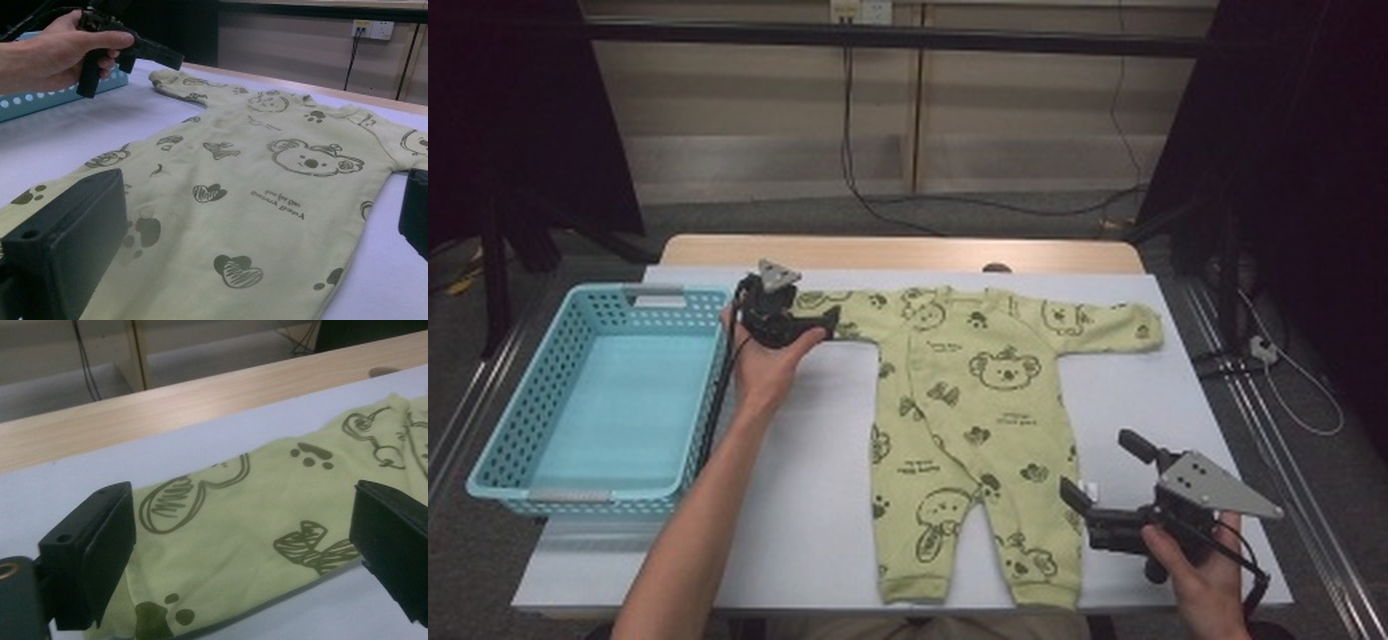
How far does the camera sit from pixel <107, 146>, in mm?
about 337 mm

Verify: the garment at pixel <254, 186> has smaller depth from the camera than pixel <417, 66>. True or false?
true

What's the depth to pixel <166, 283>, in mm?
about 176 mm

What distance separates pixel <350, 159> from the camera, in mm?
about 282 mm

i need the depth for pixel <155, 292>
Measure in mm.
about 171 mm

